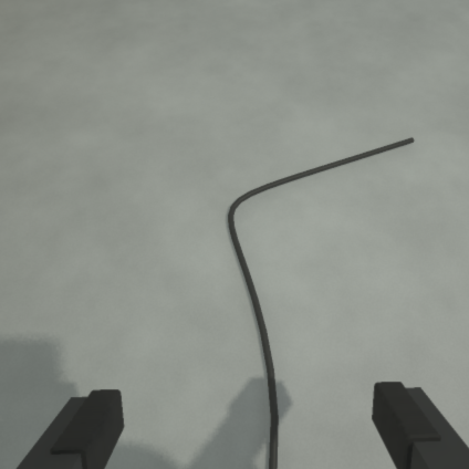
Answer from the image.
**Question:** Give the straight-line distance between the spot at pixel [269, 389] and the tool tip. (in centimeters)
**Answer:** 5.7

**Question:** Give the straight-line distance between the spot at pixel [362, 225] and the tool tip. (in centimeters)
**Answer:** 13.1

